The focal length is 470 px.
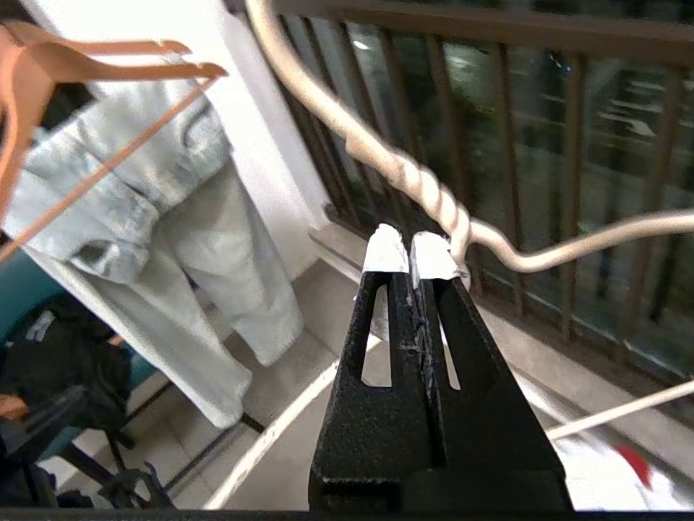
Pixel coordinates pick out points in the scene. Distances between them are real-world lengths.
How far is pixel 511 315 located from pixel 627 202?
1.835ft

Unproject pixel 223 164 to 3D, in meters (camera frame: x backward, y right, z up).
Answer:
(-0.947, -0.244, 0.190)

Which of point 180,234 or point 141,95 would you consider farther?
point 180,234

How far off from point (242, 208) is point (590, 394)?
2.943ft

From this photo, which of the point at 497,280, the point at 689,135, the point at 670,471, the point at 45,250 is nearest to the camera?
the point at 689,135

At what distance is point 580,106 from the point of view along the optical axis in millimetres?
650

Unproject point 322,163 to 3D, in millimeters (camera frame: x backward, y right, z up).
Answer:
(-1562, -80, 322)

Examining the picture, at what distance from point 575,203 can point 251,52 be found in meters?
0.961

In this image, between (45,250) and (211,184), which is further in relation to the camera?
(211,184)

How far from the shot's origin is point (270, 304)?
1.190 metres

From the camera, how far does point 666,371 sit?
95.8 cm

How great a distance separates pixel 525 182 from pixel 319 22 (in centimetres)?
54.2

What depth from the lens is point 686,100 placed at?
53.6 cm

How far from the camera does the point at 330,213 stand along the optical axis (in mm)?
1737

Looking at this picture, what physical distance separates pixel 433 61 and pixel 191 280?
66.9cm

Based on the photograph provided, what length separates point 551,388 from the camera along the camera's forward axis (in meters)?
1.107

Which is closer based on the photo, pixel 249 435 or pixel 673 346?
pixel 673 346

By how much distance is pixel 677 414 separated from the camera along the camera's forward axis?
944mm

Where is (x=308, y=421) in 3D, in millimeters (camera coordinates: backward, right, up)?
(-1584, -127, -538)

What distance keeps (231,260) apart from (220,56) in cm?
59.6

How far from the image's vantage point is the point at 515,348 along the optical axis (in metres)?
1.200

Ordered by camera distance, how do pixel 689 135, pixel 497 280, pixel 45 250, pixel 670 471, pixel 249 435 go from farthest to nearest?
pixel 249 435 > pixel 497 280 > pixel 670 471 > pixel 45 250 > pixel 689 135

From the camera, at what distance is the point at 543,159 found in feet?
2.576
